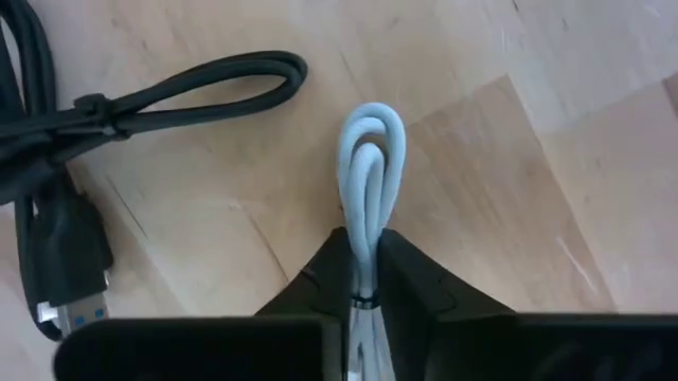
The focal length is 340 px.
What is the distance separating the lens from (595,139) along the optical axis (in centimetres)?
8.9

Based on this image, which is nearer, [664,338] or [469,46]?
[664,338]

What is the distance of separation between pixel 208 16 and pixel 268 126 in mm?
35

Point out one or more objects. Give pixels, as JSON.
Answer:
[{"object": "black cable", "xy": [66, 248]}, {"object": "small white coiled cable", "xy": [370, 148]}]

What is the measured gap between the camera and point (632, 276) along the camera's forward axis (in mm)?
97

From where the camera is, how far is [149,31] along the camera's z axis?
0.332 feet

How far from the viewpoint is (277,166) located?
10.6 centimetres

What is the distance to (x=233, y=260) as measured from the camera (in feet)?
0.389

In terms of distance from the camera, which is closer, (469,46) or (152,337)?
(152,337)

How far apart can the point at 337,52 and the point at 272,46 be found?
0.018 metres

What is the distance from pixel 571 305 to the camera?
102 millimetres

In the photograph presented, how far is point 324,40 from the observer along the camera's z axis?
0.094 meters

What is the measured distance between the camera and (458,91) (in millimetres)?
91

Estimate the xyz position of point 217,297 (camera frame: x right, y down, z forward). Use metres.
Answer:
(-0.042, 0.039, 0.124)

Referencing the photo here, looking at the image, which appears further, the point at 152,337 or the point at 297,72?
the point at 297,72

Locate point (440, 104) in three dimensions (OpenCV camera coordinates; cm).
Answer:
(2.8, -2.3, 9.3)

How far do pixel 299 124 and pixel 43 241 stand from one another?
85 mm

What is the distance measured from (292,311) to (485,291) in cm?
7.2
